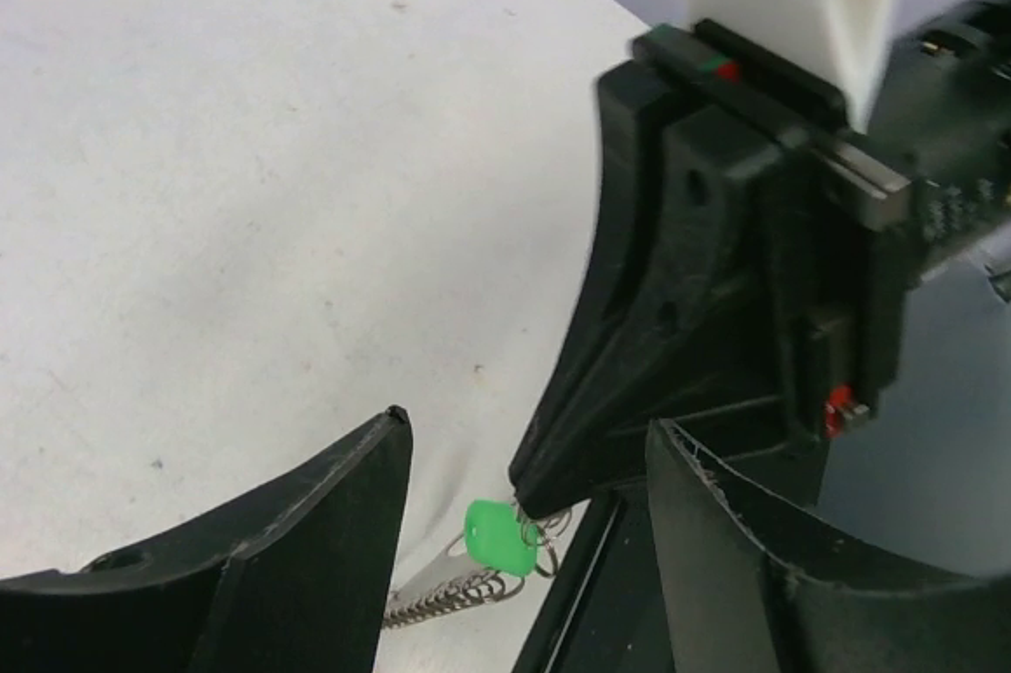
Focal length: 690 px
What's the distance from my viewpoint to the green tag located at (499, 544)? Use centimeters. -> 21.1 cm from the camera.
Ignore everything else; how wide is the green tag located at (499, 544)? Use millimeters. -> Maybe 22 mm.
